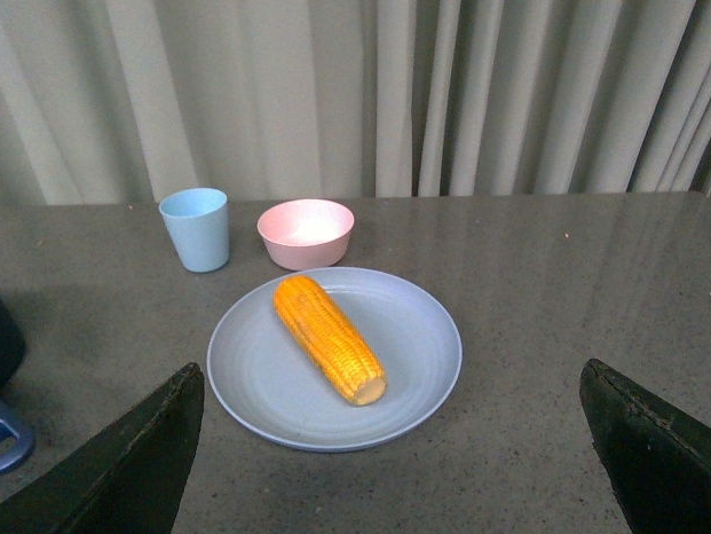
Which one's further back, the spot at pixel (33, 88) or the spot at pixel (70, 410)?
It's the spot at pixel (33, 88).

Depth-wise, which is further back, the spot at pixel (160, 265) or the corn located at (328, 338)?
The spot at pixel (160, 265), by depth.

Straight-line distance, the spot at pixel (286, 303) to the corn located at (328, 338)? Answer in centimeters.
6.9 centimeters or so.

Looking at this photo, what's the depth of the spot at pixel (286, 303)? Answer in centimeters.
That's 43.0 centimeters.

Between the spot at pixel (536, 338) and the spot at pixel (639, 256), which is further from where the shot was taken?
That would be the spot at pixel (639, 256).

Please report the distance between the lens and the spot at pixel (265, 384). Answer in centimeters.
The spot at pixel (265, 384) sits about 39.4 centimeters away.

